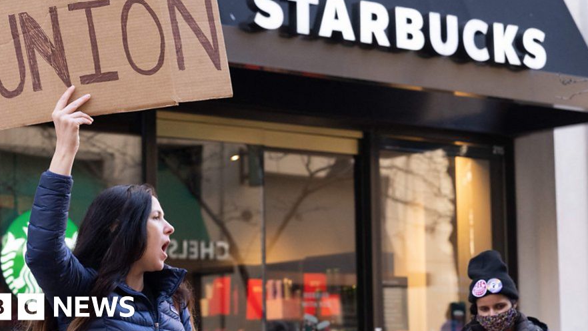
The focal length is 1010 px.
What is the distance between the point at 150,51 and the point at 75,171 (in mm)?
4859

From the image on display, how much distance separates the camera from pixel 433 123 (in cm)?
1034

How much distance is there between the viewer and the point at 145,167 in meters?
8.55

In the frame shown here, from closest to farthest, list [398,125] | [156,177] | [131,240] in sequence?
[131,240] < [156,177] < [398,125]

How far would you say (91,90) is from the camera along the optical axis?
12.1ft

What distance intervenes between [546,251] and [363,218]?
208 centimetres

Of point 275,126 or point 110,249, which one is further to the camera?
point 275,126

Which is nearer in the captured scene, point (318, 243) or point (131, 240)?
point (131, 240)

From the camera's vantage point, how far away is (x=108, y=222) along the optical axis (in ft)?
12.2

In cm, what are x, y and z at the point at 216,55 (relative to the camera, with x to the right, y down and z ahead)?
(-30, -42, 385)

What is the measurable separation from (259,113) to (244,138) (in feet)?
1.02

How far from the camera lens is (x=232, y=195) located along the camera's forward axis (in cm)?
952

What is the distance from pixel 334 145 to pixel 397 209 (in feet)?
3.31

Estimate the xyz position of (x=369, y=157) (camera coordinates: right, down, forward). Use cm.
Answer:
(76, -8, 1021)

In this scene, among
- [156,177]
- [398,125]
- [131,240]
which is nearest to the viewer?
[131,240]

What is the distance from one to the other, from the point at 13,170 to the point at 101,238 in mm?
4666

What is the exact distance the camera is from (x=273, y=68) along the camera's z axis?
7.43 m

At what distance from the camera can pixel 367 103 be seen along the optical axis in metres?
9.47

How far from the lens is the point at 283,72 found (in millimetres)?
7537

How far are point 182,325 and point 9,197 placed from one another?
180 inches

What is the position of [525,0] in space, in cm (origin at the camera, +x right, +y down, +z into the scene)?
(215, -153, 944)

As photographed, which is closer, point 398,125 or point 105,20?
point 105,20

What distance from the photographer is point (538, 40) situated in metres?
8.98
